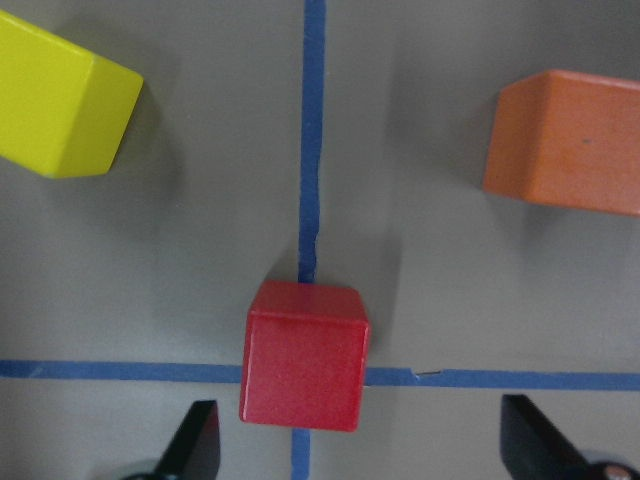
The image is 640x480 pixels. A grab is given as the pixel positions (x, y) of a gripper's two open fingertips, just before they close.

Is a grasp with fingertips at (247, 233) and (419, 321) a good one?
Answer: No

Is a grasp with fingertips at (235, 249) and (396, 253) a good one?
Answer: No

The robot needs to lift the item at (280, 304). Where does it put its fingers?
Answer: [[228, 336], [383, 352]]

